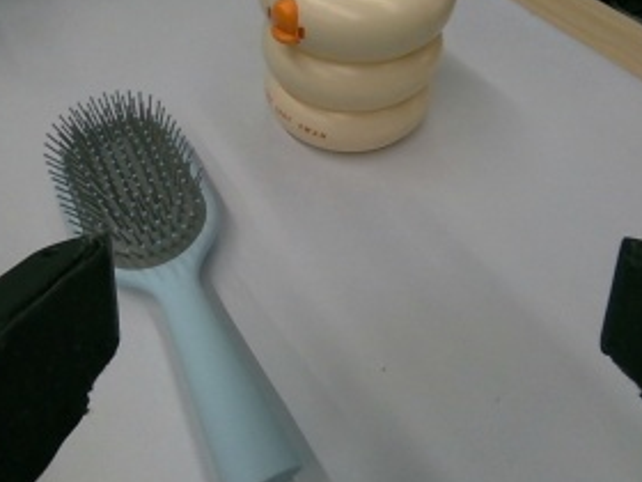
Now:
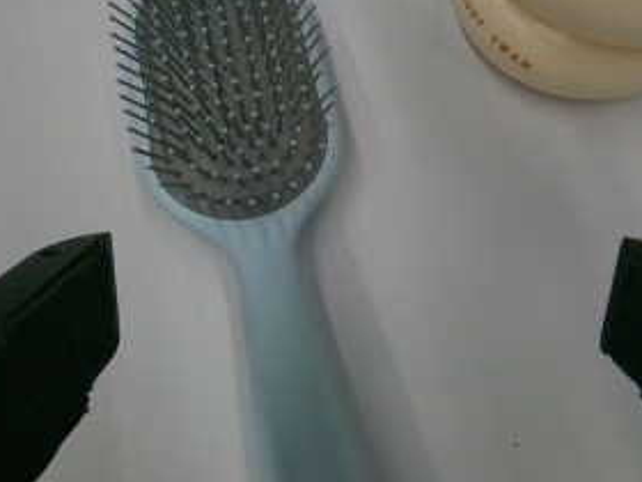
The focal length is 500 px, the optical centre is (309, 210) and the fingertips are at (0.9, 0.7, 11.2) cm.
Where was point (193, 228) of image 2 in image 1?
[123, 281]
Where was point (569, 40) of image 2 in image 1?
[346, 115]
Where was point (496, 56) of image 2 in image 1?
[306, 136]
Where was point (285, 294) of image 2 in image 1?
[198, 308]
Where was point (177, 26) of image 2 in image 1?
[92, 155]
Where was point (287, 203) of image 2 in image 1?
[186, 247]
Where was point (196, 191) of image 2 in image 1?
[121, 254]
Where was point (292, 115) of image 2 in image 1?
[175, 186]
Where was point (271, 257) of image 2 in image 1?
[184, 288]
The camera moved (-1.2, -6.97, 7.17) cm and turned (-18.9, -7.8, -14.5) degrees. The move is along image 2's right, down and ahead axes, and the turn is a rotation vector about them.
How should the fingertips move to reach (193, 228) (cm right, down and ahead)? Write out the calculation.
Same point in image 1: (123, 281)
Lens distortion: small
With the camera's turn undone = (123, 281) rotated by (18.9, 7.8, 14.5) degrees = (203, 77)
Disparity in y = 77 - 228 = -151 px
Pixels from centre = 77 - 210 = -133 px
Depth = (focal length * move down - pixels from centre * move ahead) / disparity = (500 * (-6.97) - (-133) * 7.17) / (-151) = (-3485 - (-953.61)) / (-151) = -2531.39 / (-151) = 16.8 cm
Right of the camera = (x - centre x) * depth / focal length = (193 - 309) * 16.8 / 500 = -3.9 cm
Down from the camera = (y - centre y) * depth / focal length = (228 - 210) * 16.8 / 500 = 0.6 cm
From the fingertips = (right, down, depth) - fingertips = (-3.9, 0.6, 16.8) - (0.9, 0.7, 11.2) = (-4.8, -0.1, 5.6) cm
Between the fingers? no
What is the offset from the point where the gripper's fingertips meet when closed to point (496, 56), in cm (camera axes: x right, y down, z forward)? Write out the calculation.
Same point in image 1: (306, 136)
Lens distortion: small
With the camera's turn undone = (306, 136) rotated by (18.9, 7.8, 14.5) degrees = (422, -37)
Disparity in y = -37 - 56 = -93 px
Pixels from centre = -37 - 210 = -247 px
Depth = (focal length * move down - pixels from centre * move ahead) / disparity = (500 * (-6.97) - (-247) * 7.17) / (-93) = (-3485 - (-1770.99)) / (-93) = -1714.01 / (-93) = 18.4 cm
Right of the camera = (x - centre x) * depth / focal length = (496 - 309) * 18.4 / 500 = 6.9 cm
Down from the camera = (y - centre y) * depth / focal length = (56 - 210) * 18.4 / 500 = -5.7 cm
From the fingertips = (right, down, depth) - fingertips = (6.9, -5.7, 18.4) - (0.9, 0.7, 11.2) = (6.0, -6.4, 7.2) cm
Between the fingers? no
